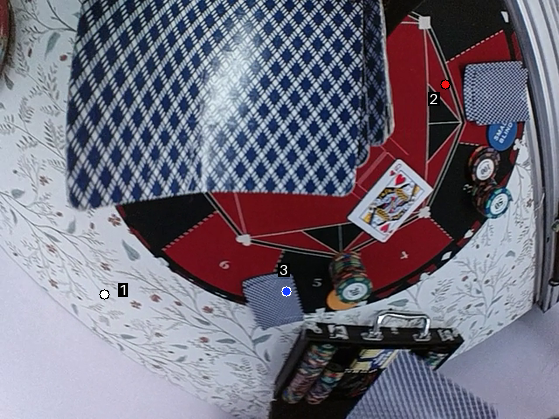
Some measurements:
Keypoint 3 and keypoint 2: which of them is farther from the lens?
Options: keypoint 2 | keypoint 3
keypoint 3
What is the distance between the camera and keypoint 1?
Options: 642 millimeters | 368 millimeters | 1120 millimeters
368 millimeters
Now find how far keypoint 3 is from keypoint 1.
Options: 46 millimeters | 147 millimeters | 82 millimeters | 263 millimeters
263 millimeters
